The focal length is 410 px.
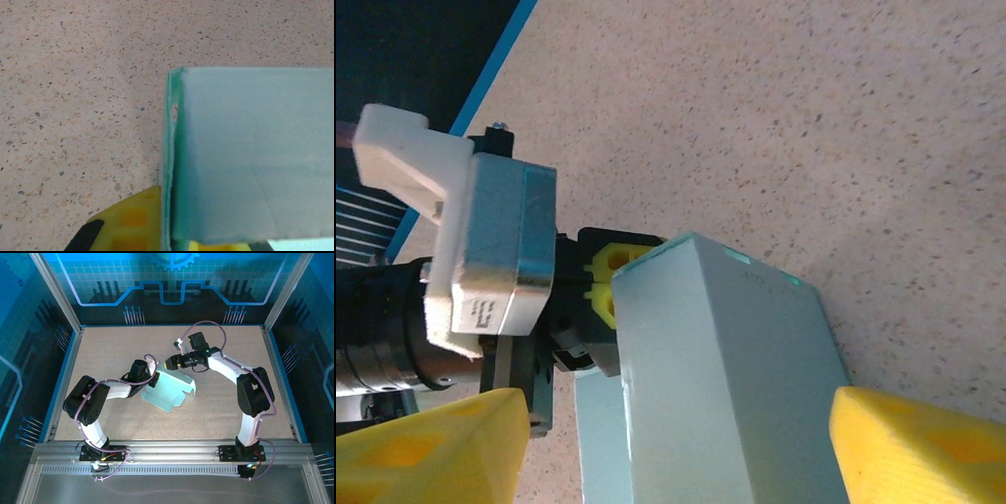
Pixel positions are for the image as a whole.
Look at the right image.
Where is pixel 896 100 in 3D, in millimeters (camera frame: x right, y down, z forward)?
(118, -82, 213)

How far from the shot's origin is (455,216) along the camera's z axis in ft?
0.34

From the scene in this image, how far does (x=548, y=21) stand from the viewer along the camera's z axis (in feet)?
1.54

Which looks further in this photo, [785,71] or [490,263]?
[785,71]

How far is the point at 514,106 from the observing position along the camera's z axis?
470 millimetres

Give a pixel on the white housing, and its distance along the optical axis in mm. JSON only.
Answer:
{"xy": [453, 173], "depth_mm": 110}

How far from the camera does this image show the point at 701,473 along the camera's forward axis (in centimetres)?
11.4

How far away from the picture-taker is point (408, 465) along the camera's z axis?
0.06 meters

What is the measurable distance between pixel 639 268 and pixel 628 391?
0.04 meters

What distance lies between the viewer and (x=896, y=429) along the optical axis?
69mm

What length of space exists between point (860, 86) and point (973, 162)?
75 mm

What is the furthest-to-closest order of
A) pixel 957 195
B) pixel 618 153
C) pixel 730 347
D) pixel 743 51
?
1. pixel 618 153
2. pixel 743 51
3. pixel 957 195
4. pixel 730 347

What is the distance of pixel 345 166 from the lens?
0.55 m

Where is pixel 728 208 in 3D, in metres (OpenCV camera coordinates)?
(0.036, -0.030, 0.260)

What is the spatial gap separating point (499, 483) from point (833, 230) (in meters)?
0.19

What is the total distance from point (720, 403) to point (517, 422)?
5.5 centimetres

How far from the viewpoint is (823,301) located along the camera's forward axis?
21.2cm

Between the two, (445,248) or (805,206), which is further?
(805,206)
